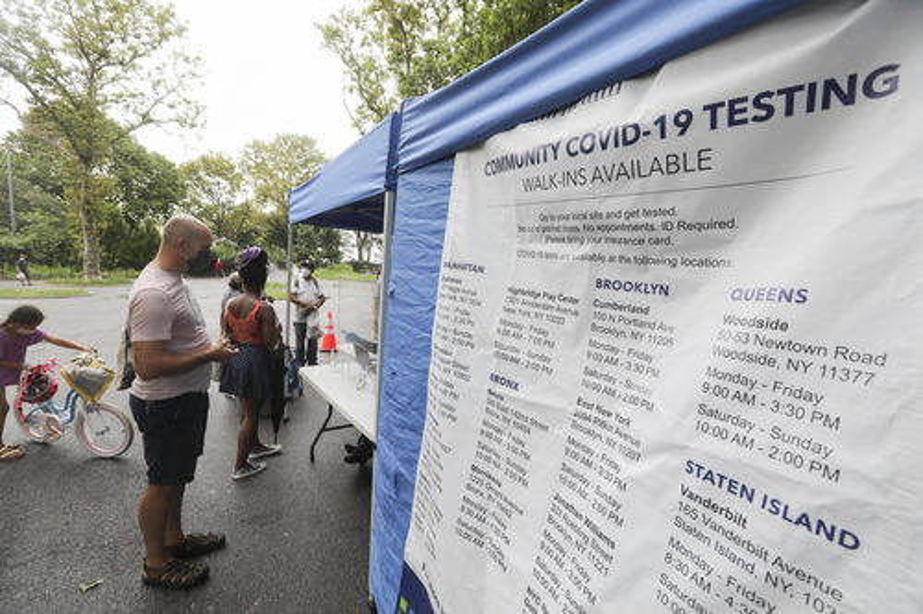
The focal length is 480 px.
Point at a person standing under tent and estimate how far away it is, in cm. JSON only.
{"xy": [172, 401], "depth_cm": 216.2}
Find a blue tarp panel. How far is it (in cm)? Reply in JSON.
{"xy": [407, 367], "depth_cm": 186.7}
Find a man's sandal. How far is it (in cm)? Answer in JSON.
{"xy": [176, 574], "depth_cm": 234.1}
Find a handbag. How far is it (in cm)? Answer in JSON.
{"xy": [124, 360], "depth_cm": 228.8}
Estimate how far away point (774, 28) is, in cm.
96.4
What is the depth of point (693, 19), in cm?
103.3
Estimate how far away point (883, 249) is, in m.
0.86
